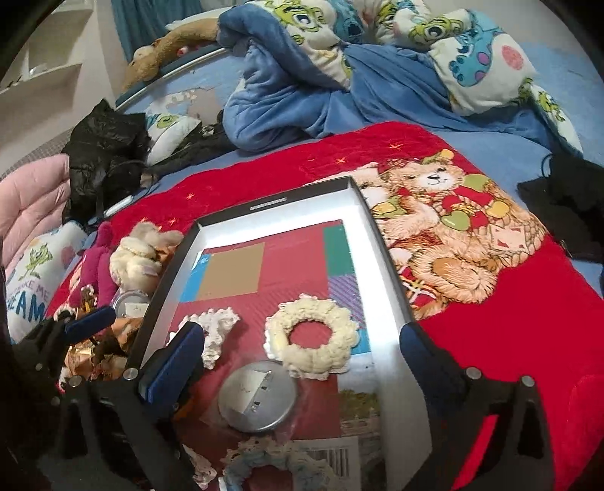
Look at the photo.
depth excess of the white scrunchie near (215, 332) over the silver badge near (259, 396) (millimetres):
33
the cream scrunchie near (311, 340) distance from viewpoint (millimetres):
156
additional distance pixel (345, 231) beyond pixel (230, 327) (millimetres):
71
